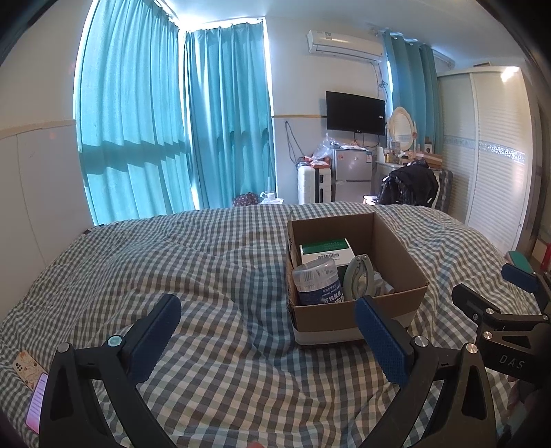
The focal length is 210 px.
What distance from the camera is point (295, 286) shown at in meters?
0.27

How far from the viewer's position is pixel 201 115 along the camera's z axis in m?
1.90

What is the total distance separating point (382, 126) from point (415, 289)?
7.661 feet

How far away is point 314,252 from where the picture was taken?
1.144 feet

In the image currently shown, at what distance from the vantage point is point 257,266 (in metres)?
0.44

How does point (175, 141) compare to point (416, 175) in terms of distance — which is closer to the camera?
point (416, 175)

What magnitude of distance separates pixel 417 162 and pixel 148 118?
189.8 centimetres

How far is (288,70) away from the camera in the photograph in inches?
65.62

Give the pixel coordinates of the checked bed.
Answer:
(207, 262)

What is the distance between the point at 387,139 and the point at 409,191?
1167 mm

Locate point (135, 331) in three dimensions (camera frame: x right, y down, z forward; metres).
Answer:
(-0.055, 0.039, 0.069)

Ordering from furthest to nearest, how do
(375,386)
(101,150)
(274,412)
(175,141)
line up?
(175,141)
(101,150)
(375,386)
(274,412)

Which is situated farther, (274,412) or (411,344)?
(274,412)

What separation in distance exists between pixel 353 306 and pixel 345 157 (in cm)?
181.8

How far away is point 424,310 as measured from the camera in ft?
0.89

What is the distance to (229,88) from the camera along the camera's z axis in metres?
1.81

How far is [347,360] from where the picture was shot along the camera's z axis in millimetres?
243

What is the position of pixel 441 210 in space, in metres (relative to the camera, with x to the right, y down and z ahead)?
(2.033, -0.307, 1.849)
